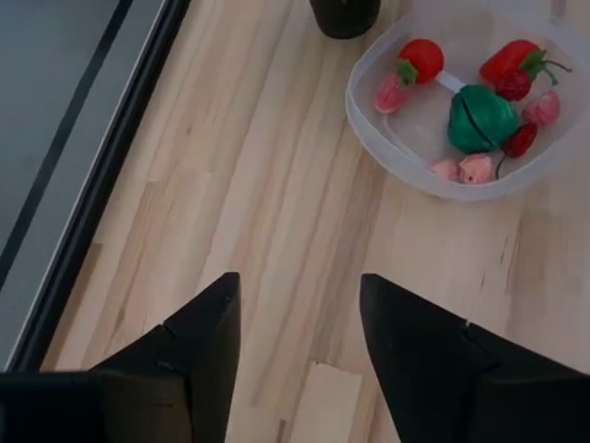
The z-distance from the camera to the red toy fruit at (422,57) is 34.6 cm.
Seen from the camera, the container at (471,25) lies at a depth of 37.8 cm.
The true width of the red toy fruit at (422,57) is 4.3 cm.
